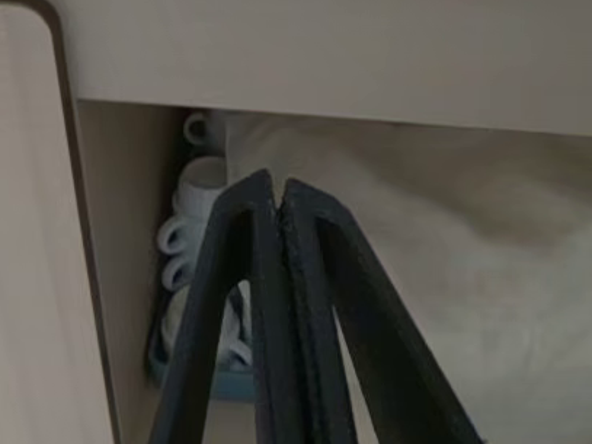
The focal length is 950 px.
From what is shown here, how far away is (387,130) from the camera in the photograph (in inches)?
32.62

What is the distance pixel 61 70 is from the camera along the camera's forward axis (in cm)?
54.9

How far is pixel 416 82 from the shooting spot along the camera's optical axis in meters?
0.545

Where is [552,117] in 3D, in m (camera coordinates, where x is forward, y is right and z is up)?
(0.554, 0.142, 0.059)

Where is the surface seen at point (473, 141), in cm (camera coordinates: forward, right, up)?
(82.2, 14.7, 6.8)

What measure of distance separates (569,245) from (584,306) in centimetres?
5.0

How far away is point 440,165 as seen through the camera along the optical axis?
82.9 cm

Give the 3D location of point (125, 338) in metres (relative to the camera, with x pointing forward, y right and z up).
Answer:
(0.781, -0.142, -0.096)

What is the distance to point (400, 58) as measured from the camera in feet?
1.752

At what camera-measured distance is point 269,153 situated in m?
0.828

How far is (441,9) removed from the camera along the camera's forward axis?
20.13 inches

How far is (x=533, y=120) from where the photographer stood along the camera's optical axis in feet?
1.825

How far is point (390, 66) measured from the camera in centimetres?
53.8

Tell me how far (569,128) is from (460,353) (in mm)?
292

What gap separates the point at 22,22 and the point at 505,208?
0.438m

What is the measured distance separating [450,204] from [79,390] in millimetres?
342
